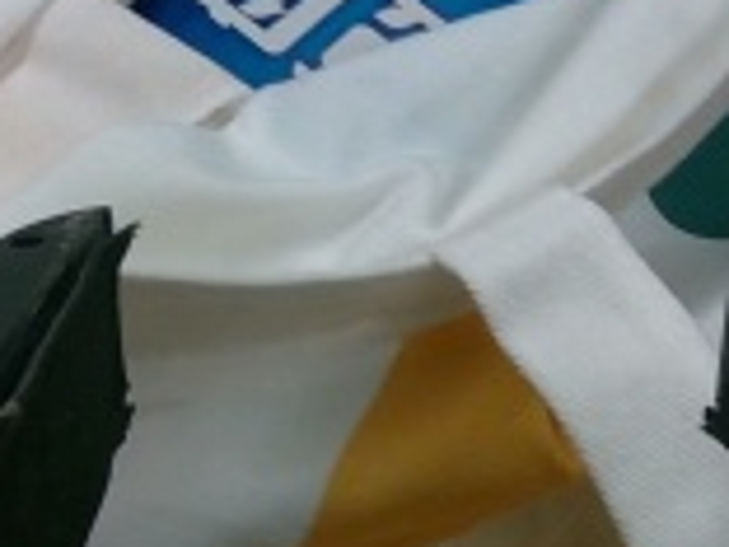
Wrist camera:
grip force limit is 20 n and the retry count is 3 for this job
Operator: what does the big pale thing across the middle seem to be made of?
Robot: it looks like soft woven fabric.
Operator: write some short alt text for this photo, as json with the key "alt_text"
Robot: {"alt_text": "blurry close-up of folded white cloth, with dark gripper jaws at the edges"}
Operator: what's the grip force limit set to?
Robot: the grip force limit is 20 n.
Operator: I'd like to know which is nearer the camera: pixel [609, 310] or pixel [254, 11].
Robot: pixel [609, 310]
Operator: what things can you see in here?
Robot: there's white folded cloth, a yellow-orange patch, a blue area with white markings, a bit of dark green, and dark gripper jaws at the sides.
